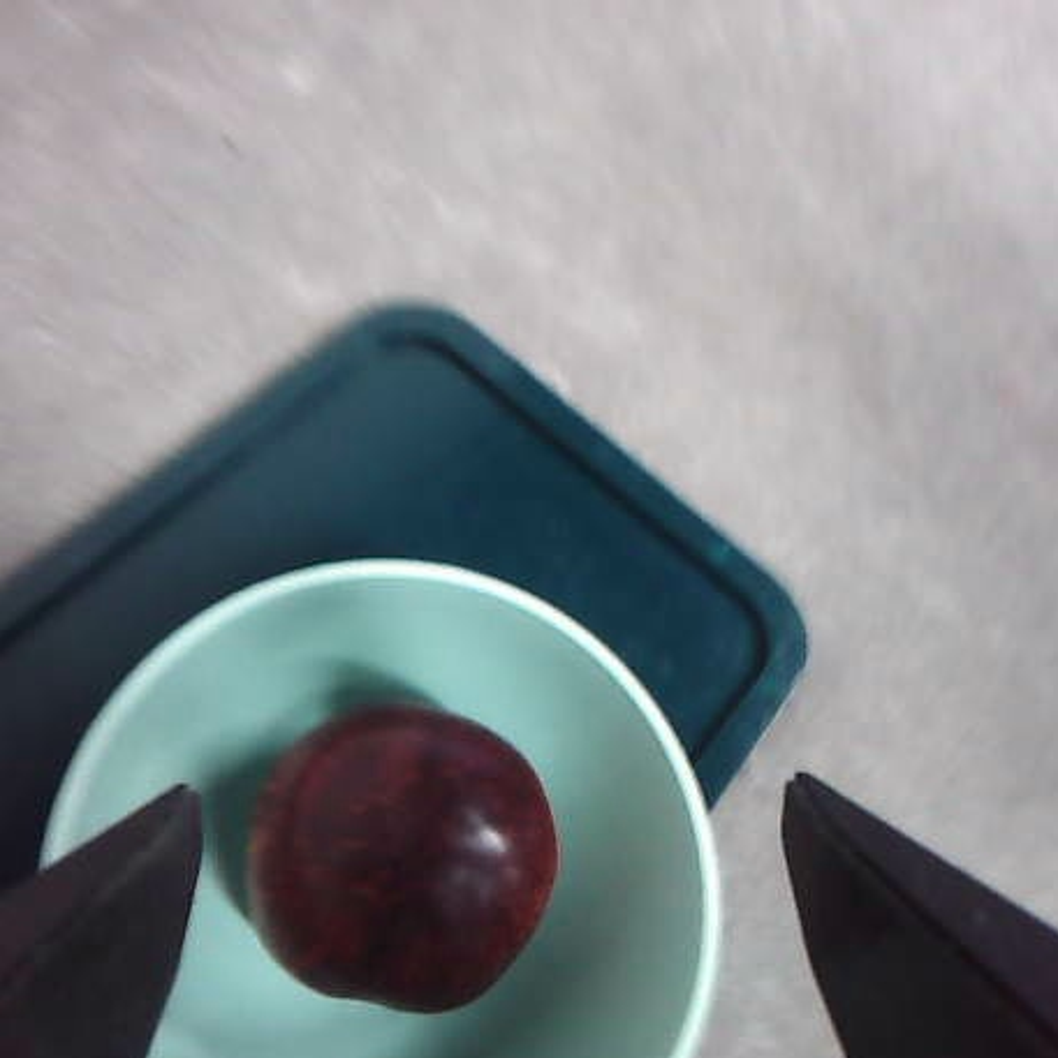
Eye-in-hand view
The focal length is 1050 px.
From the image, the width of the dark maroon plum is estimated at 6 centimetres.
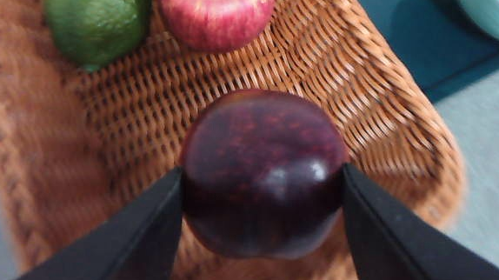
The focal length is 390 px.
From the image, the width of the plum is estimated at 5 centimetres.
